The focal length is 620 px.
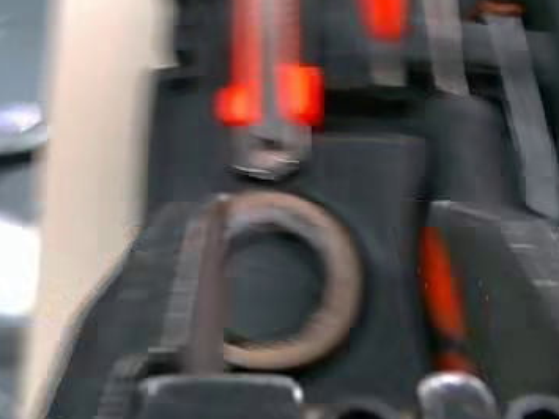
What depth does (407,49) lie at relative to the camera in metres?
0.210

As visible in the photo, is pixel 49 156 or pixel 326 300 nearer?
pixel 326 300

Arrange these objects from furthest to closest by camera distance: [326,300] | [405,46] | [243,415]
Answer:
[405,46]
[326,300]
[243,415]

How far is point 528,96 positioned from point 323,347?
4.22 inches

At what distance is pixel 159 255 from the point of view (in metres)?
0.081

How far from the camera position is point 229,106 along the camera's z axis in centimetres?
20.0

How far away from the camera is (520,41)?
0.692ft

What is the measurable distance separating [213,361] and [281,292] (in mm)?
99

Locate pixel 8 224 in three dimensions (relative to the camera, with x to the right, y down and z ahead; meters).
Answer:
(-0.177, 0.010, 0.415)

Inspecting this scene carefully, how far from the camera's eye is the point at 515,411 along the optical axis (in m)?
0.061

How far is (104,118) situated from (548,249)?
0.183 metres

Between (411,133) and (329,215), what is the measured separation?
0.041 meters

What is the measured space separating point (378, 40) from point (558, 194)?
0.077m

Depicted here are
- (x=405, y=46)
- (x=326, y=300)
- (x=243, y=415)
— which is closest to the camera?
(x=243, y=415)

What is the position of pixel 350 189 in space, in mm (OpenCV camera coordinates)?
(21, -6, 185)

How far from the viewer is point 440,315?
0.531 feet

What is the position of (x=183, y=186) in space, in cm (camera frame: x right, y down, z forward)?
(-2.8, -0.7, 18.6)

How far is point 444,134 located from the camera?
19.3 centimetres

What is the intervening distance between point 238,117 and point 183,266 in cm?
12.5

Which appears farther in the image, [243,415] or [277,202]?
[277,202]

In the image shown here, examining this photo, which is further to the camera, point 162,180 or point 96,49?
point 96,49

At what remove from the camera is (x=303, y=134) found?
0.649 ft

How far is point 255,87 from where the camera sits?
0.665 feet
